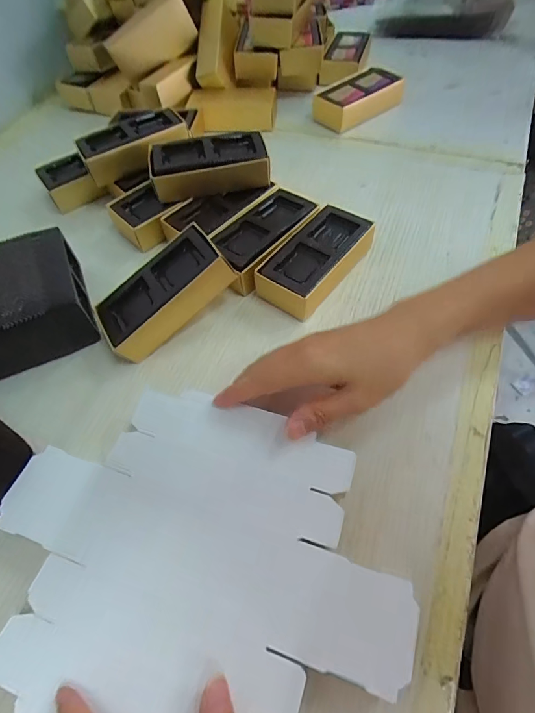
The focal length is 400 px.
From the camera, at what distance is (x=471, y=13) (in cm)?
62.2

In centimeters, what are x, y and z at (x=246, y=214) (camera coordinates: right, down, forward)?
(-2.1, -13.9, 38.8)

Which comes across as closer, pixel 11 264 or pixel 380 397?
pixel 380 397

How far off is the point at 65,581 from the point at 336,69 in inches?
25.91

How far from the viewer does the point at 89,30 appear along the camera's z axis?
594 millimetres

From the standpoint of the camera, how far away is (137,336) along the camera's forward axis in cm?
31.9

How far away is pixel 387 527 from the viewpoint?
25.6 centimetres

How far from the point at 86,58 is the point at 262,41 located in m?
0.258

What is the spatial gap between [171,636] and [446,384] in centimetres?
24.8

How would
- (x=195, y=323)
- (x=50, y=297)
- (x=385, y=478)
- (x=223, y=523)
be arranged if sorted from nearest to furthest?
1. (x=223, y=523)
2. (x=385, y=478)
3. (x=50, y=297)
4. (x=195, y=323)

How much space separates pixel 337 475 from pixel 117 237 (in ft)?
1.129

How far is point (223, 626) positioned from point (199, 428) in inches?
4.60

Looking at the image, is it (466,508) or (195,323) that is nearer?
(466,508)

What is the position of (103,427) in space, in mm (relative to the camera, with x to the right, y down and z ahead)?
(-125, 54, 302)

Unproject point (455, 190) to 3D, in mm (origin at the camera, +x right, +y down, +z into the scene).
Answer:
(205, -181, 433)

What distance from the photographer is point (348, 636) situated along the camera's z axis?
205mm

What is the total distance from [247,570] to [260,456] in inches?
2.64

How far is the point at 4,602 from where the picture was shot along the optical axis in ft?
0.803

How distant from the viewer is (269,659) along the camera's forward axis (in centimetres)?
20.6

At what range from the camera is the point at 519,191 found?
0.419 m

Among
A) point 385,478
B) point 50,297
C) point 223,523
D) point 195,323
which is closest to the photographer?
point 223,523

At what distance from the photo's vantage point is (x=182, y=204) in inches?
15.82

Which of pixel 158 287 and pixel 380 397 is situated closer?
pixel 380 397
